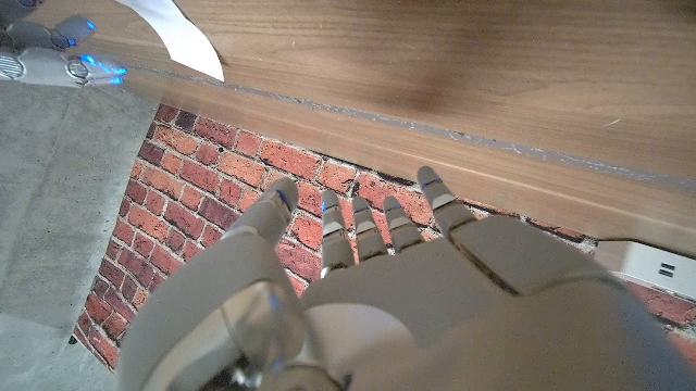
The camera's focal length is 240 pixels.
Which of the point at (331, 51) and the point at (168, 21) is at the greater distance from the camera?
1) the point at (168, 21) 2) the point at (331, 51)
1
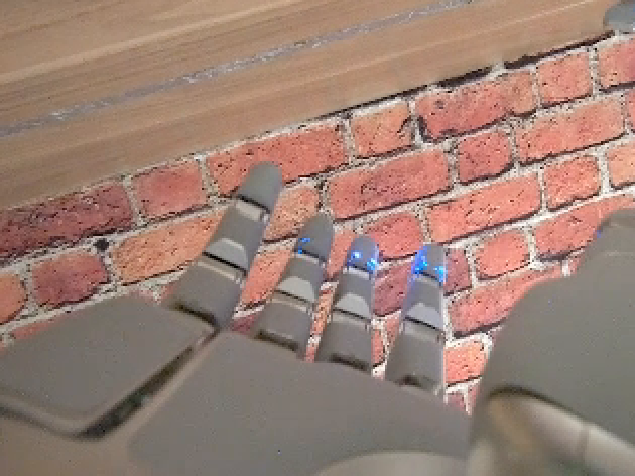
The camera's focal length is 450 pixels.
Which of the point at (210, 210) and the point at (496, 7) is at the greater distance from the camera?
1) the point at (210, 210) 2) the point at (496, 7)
1
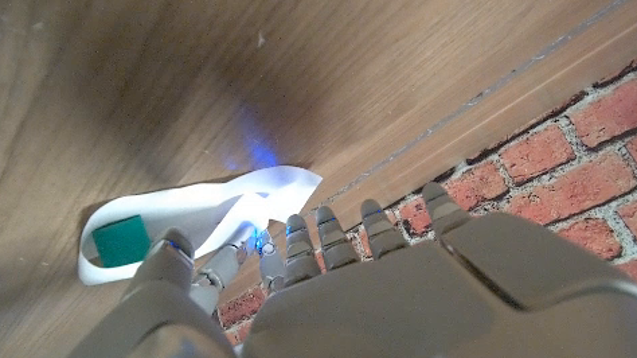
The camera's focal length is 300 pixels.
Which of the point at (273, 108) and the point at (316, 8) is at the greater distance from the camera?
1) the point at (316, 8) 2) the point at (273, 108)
2
